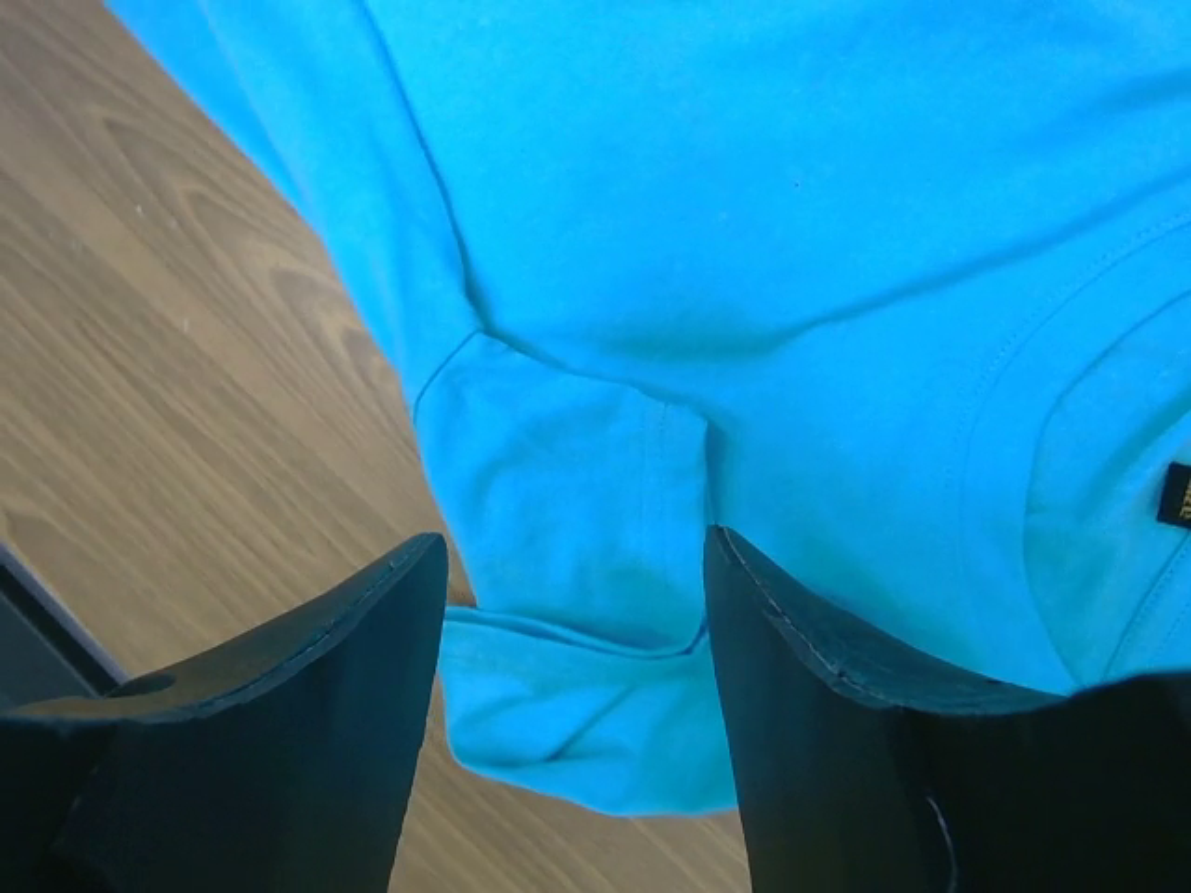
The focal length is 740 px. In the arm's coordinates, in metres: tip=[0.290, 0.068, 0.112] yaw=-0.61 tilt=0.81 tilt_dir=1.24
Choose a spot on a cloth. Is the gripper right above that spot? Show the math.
Cloth: at (816, 278)
Going straight down, the gripper lands at: (653, 489)
Gap right in the image ≈ 0.047 m
Gap up in the image ≈ 0.061 m
Image right, in the arm's axes = (cos(yaw), sin(yaw)) = (cos(-0.61), sin(-0.61)) = (0.820, -0.573)
Image up, in the arm's axes = (-sin(yaw), cos(yaw)) = (0.573, 0.820)
Move = gap right · image right + gap up · image up = 0.047 · (0.820, -0.573) + 0.061 · (0.573, 0.820) = (0.073, 0.023) m
Goal = tip + move = (0.290, 0.068) + (0.073, 0.023) = (0.363, 0.091) m
Length of the move = √(0.073² + 0.023²) = 0.077 m
Lined up (within 0.02 m)? 0.077 ≥ 0.02, so no
